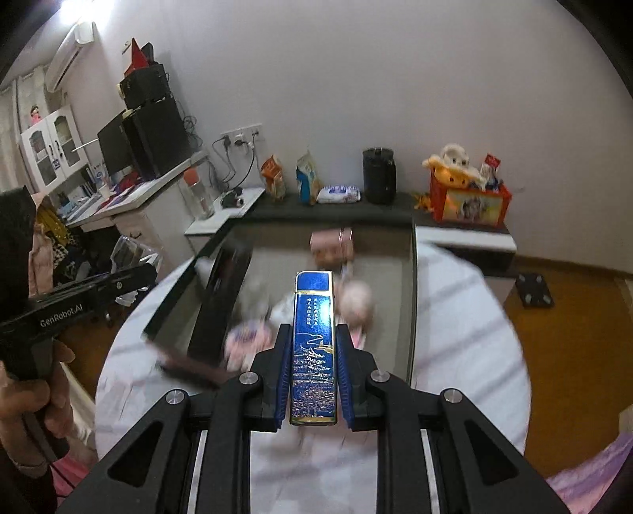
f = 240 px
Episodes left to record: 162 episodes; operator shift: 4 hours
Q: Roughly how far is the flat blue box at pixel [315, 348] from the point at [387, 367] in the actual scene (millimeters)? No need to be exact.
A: 146
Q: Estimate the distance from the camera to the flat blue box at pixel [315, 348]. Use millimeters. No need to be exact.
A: 99
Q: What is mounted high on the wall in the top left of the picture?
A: It is a white air conditioner unit.
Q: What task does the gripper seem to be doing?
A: Picking up or placing a small box
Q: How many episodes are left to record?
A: There are 162 episodes left to record.
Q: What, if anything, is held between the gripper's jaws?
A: The gripper is holding a narrow blue box with gold decoration.
